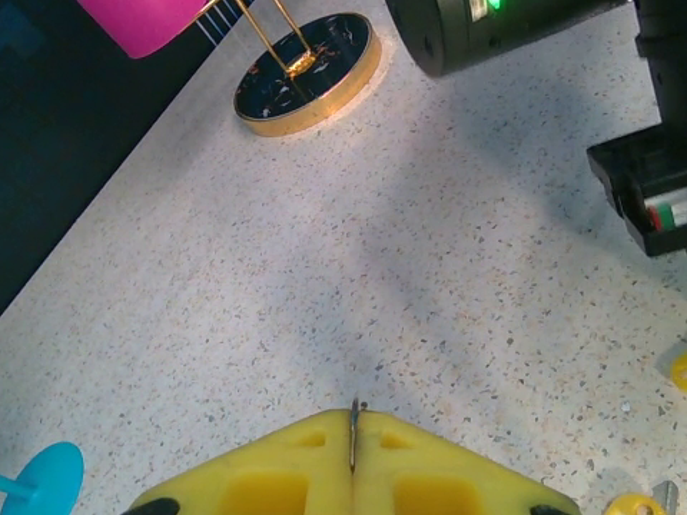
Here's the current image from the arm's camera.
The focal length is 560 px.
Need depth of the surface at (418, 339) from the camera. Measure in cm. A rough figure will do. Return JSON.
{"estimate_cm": 32}
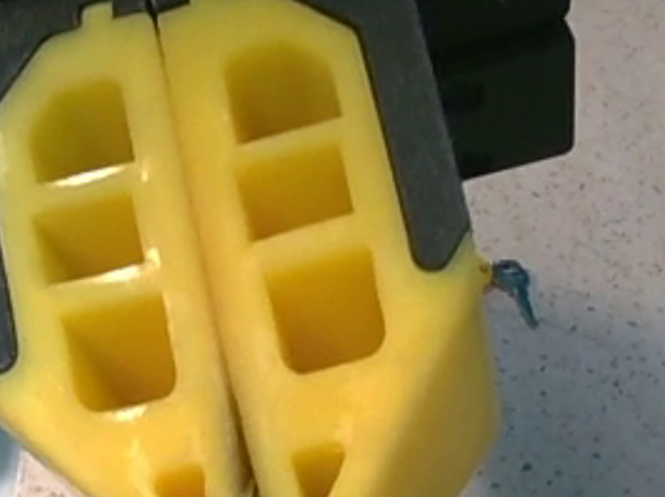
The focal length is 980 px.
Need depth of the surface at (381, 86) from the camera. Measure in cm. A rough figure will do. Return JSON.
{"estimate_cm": 10}
